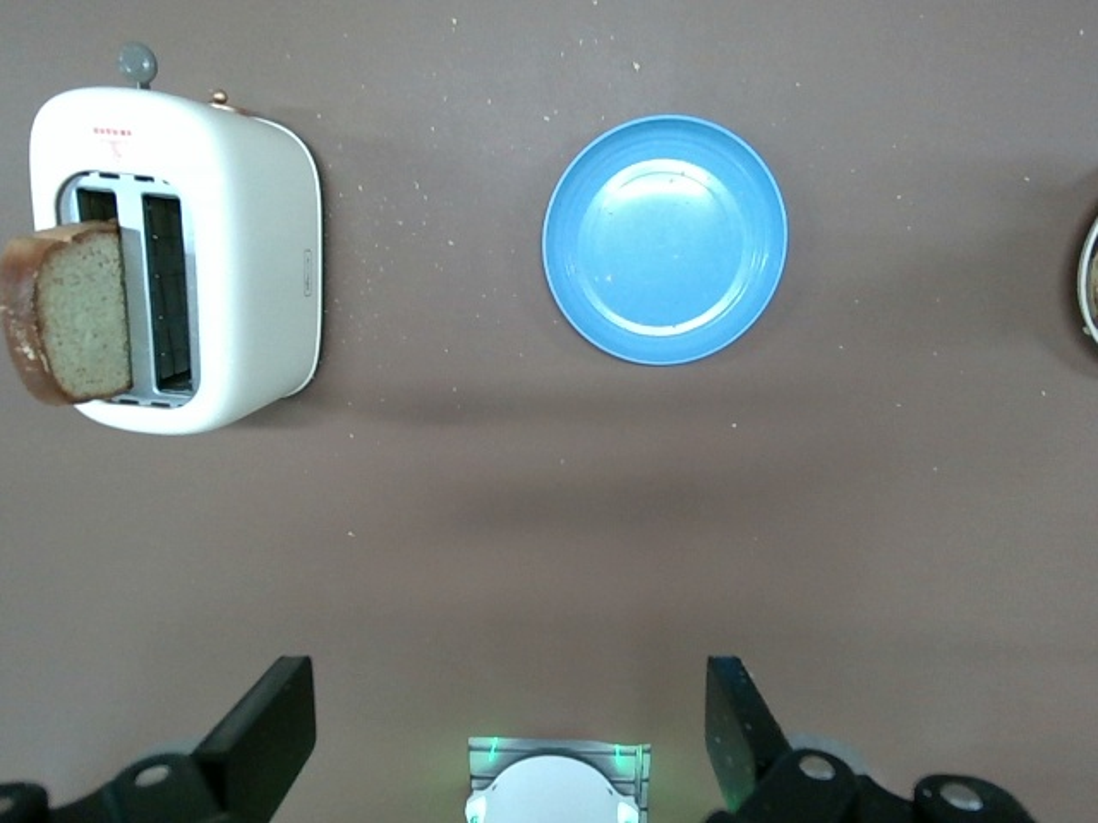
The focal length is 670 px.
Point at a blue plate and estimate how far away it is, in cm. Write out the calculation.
Pixel: (664, 239)
Edge pixels: (554, 295), (776, 184)
Size in pixels = sqrt((776 - 554)^2 + (295 - 184)^2) = 248 px
True size: about 19.8 cm
Distance = focal length * true size / size in pixels = 670 * 19.8 / 248 = 53.5 cm
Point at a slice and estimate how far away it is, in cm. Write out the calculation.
Pixel: (62, 282)
Edge pixels: (55, 228), (72, 402)
Size in pixels = sqrt((72 - 55)^2 + (402 - 228)^2) = 175 px
True size: about 10.1 cm
Distance = focal length * true size / size in pixels = 670 * 10.1 / 175 = 38.7 cm
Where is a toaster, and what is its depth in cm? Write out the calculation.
Pixel: (208, 187)
Edge pixels: (173, 94), (183, 433)
Size in pixels = sqrt((183 - 173)^2 + (433 - 94)^2) = 339 px
True size: about 21.6 cm
Distance = focal length * true size / size in pixels = 670 * 21.6 / 339 = 42.7 cm
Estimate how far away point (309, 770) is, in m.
0.73
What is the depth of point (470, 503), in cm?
63.7
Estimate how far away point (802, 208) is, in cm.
55.4
